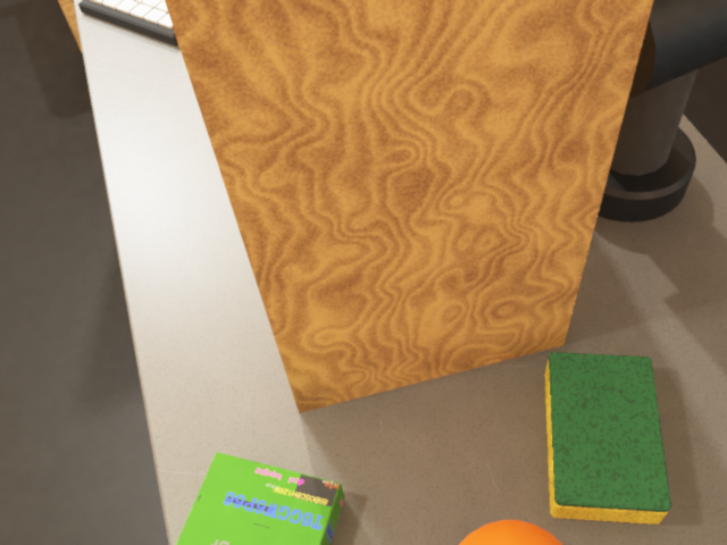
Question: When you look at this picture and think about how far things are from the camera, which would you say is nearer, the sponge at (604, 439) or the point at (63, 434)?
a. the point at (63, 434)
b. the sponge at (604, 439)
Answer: b

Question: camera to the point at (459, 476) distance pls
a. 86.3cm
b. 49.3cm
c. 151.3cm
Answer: b

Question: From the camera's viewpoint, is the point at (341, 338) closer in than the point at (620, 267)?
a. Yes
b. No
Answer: a

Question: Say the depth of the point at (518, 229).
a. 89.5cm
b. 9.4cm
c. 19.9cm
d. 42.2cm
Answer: d

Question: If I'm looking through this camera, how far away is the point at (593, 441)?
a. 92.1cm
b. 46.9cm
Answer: b

